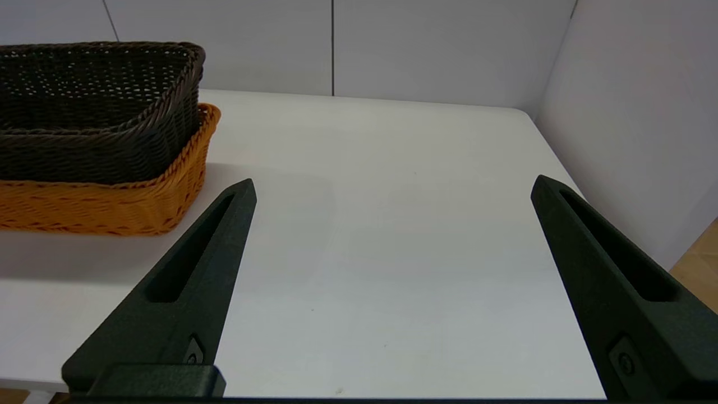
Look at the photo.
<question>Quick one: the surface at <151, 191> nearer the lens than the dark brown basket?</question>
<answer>yes</answer>
